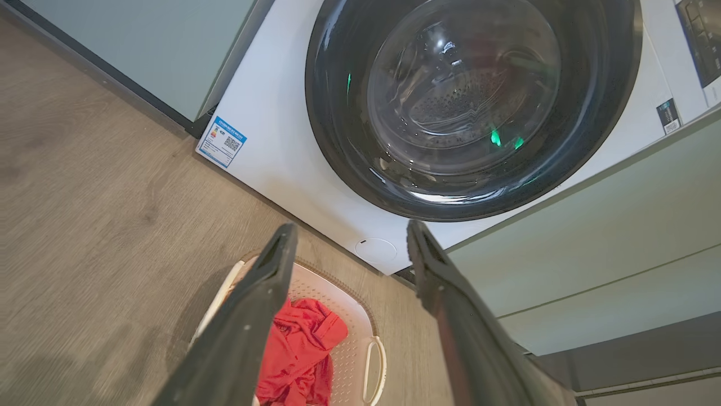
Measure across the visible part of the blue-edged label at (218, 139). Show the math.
Physical size: about 7.0 cm
Edges: (207, 132), (236, 152)
Size in the image = sqrt((236 - 207)^2 + (152 - 132)^2) = 35 px
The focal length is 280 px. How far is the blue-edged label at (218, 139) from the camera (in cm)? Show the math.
Depth = focal length * physical size / size in the image = 280 * 7.0 / 35 = 56.0 cm
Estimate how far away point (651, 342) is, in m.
0.892
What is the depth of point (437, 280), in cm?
8.1
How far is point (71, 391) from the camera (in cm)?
32.2
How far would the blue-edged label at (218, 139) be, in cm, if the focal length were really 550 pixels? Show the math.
Depth = focal length * physical size / size in the image = 550 * 7.0 / 35 = 110.0 cm
